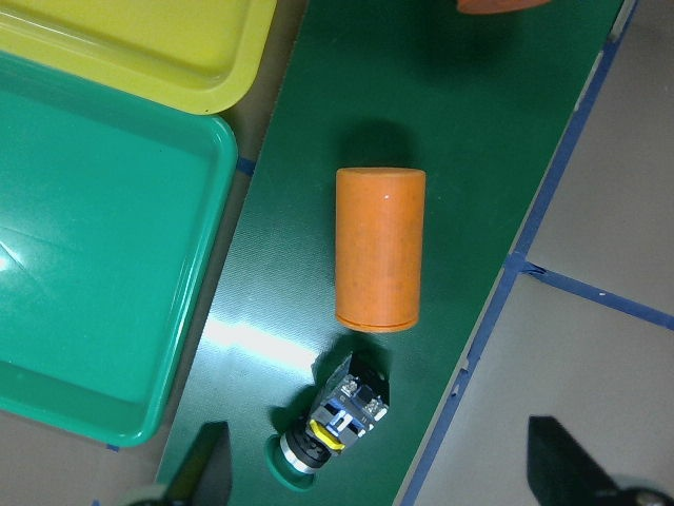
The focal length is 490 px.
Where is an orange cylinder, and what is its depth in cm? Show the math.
Location: (380, 199)
Edge pixels: (379, 331), (380, 168)
Apparent size = √((380 - 379)² + (331 - 168)²) = 163 px
Real size ≈ 8.0 cm
Depth = focal length · real size / apparent size = 490 · 8.0 / 163 = 24.0 cm
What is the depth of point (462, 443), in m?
0.38
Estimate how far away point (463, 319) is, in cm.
28.3
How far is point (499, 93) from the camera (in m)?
0.26
